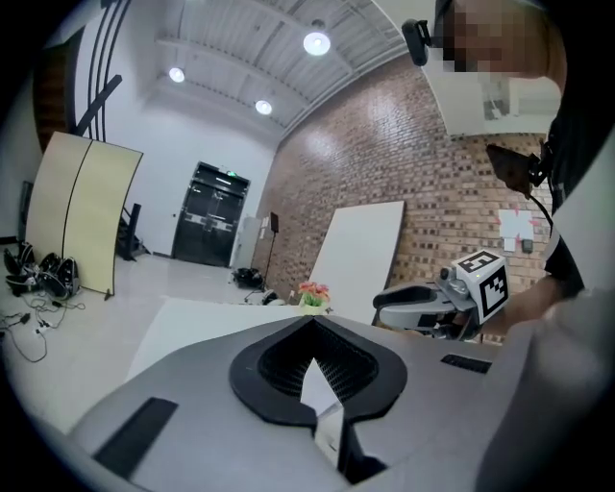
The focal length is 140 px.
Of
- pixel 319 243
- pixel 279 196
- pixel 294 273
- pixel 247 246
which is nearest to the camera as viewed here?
pixel 319 243

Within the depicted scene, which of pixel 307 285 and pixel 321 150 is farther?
pixel 321 150

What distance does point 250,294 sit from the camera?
9.242 ft

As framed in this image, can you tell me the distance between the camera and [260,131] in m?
4.848

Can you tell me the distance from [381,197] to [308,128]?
356.5cm

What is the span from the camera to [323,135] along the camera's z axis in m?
2.765

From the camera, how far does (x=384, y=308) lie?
17.4cm

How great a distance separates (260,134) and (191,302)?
660.4 cm

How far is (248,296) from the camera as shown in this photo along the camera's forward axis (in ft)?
8.925

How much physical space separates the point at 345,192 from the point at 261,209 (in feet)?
11.912

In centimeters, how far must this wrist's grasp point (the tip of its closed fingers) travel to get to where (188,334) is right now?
49.5

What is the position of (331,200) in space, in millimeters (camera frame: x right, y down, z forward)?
(310, -665, 2132)

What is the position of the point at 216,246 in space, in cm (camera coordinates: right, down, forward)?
(-326.2, 8.1, 453.4)

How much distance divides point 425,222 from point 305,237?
5.737 ft

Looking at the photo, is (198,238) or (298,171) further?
(198,238)

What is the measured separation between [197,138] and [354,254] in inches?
237.28

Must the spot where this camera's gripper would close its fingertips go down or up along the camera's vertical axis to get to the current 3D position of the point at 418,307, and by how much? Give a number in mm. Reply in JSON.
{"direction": "down", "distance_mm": 30}

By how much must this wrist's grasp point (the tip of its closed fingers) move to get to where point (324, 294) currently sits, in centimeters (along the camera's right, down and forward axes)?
(6.1, 19.8, 58.8)

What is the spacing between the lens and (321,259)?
1.713m

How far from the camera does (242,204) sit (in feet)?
16.283

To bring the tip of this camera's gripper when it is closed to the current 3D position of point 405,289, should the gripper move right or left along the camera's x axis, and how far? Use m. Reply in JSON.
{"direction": "right", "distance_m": 0.151}

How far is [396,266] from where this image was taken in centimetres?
122.6

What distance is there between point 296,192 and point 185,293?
296.2 centimetres

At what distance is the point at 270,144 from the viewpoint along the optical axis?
17.111ft

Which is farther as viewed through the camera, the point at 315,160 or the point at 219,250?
the point at 219,250

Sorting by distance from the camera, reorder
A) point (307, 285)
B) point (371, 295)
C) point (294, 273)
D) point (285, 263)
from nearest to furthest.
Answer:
point (307, 285), point (371, 295), point (294, 273), point (285, 263)

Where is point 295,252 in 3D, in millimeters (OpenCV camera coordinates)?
(-268, 145, 2568)
